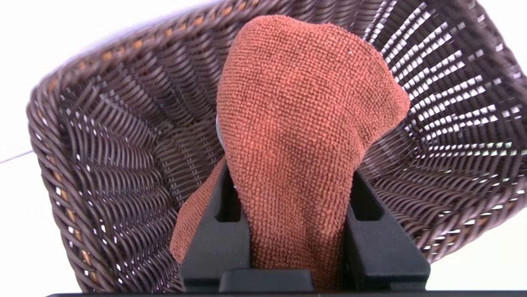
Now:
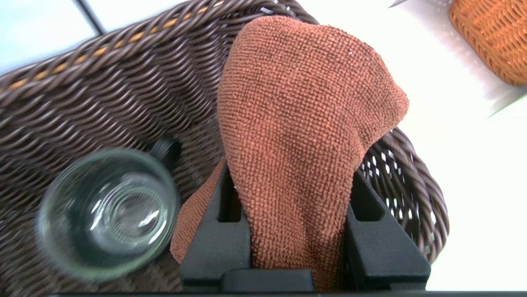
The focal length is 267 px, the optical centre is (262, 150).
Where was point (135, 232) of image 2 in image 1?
hidden
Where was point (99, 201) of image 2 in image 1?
hidden
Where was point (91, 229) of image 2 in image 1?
hidden
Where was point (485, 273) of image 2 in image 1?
out of view
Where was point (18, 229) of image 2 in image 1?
[173, 137]
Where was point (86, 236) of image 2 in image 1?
hidden
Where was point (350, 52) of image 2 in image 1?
moved
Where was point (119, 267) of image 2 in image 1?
hidden
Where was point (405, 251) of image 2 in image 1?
on the gripper
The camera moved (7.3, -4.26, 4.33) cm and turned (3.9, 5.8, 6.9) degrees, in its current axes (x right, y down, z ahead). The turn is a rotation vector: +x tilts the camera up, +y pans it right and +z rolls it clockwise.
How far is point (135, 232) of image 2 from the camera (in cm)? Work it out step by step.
Same point in image 1: hidden, so can't triangulate
Depth by eye ≈ 20.1 cm
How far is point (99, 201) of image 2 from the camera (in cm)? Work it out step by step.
Same point in image 1: hidden, so can't triangulate
Depth by eye ≈ 19.4 cm
